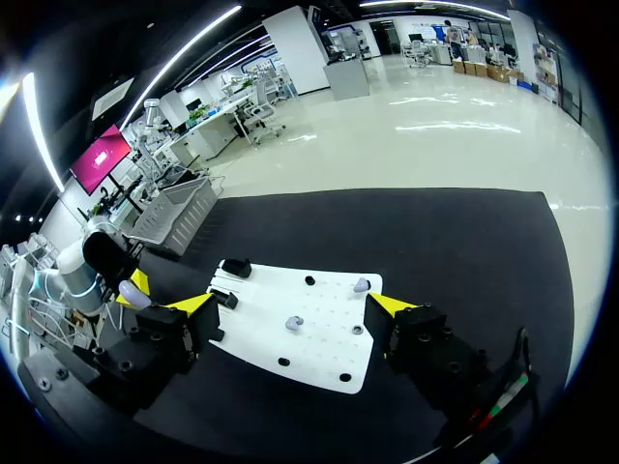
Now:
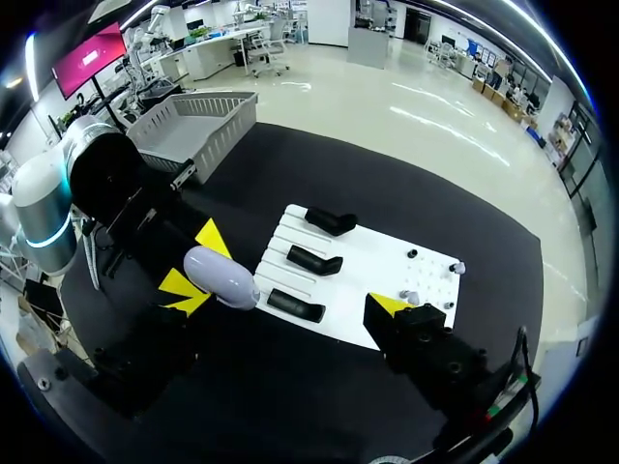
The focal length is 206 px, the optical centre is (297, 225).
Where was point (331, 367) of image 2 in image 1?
[237, 382]
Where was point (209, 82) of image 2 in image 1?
[219, 159]
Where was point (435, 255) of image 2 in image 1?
[343, 277]
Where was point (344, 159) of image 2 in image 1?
[269, 210]
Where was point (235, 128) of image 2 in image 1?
[197, 210]
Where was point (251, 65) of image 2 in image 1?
[252, 133]
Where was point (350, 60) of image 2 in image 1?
[338, 98]
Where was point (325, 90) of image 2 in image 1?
[321, 136]
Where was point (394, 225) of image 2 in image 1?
[300, 257]
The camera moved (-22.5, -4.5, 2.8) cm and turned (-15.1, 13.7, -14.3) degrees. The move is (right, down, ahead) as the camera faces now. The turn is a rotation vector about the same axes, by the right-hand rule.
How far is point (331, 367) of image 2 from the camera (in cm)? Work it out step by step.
Match in image 1: (237, 382)
Lens distortion: too large to triangulate
Depth by eye: about 20.4 cm
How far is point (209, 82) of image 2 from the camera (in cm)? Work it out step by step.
Match in image 1: (219, 159)
Lens distortion: too large to triangulate
Depth by eye: about 254.1 cm
